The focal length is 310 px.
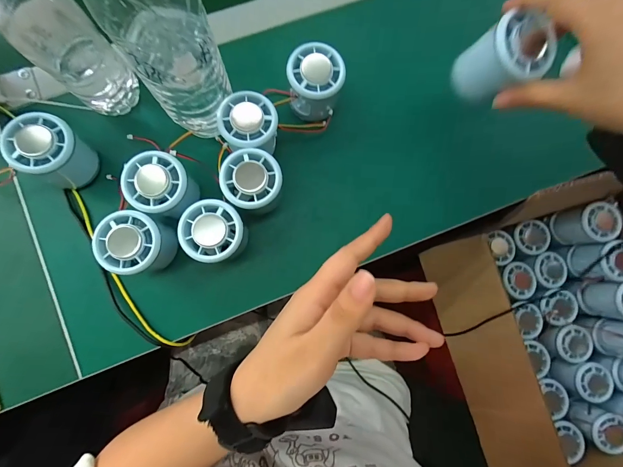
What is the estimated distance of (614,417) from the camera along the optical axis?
462 mm

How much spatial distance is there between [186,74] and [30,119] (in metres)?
0.166

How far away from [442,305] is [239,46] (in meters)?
0.459

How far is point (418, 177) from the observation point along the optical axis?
1.416 ft

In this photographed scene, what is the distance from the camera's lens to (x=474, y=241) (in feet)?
1.497

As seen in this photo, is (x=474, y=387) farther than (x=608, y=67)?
Yes

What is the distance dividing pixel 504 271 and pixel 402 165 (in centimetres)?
24.1

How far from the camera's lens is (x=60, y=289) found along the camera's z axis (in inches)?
12.76

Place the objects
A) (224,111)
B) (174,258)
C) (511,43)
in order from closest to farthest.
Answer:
(511,43)
(224,111)
(174,258)

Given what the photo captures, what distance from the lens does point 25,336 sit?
1.135 feet

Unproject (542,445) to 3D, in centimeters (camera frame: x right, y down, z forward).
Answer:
(31.6, 28.9, 42.8)

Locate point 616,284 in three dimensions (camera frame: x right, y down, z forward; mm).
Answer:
(444, 74, 456)

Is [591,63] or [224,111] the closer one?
[591,63]

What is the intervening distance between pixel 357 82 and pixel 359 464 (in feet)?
1.390

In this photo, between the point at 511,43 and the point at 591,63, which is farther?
the point at 511,43

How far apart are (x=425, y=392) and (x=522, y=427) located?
13.2cm

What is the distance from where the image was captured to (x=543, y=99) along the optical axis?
9.67 inches

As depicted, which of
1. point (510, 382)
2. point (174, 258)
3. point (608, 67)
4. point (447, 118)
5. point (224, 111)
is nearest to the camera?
point (608, 67)

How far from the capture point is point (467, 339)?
490mm

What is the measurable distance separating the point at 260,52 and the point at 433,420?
57.2 cm

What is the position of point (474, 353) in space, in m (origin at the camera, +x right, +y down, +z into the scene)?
(0.252, 0.186, 0.485)

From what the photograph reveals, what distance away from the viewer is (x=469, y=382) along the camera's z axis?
0.493 meters

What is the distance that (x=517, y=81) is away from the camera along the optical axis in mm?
254
